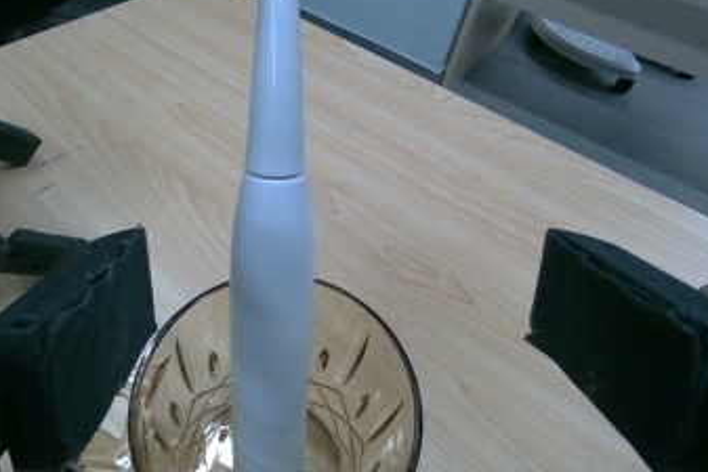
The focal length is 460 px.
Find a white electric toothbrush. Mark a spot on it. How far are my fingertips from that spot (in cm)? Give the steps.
Where the fingertips would meet: pixel (340, 246), depth ≈ 11.2 cm
White electric toothbrush: pixel (272, 250), depth ≈ 11.5 cm
Ahead = object depth - fingertip depth = 11.5 - 11.2 = 0.3 cm
Right of the fingertips ≈ -1.7 cm
Down from the fingertips ≈ 0.1 cm
Total distance = sqrt(ahead^2 + right^2 + down^2) = sqrt(0.3^2 + (-1.7)^2 + 0.1^2) = 1.7 cm
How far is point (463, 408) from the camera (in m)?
0.225
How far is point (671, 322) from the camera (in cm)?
6.3
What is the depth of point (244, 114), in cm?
35.7
